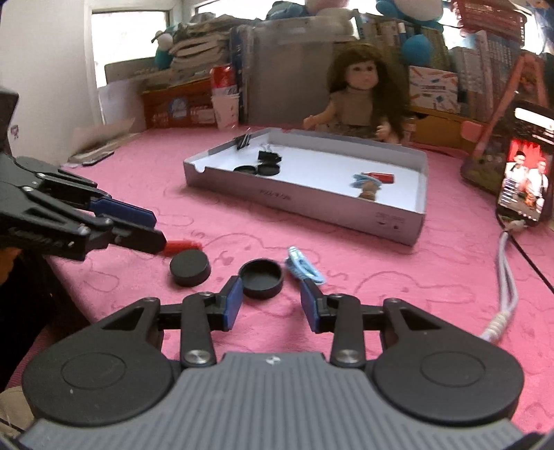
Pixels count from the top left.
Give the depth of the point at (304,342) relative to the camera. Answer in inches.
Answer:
5.8 inches
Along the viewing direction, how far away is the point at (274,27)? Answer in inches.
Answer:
21.6 inches
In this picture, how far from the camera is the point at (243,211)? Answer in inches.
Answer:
11.2 inches
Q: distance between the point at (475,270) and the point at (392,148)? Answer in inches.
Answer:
10.6 inches
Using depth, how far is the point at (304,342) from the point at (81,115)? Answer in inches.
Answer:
35.2 inches
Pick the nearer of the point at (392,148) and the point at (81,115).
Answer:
The point at (392,148)
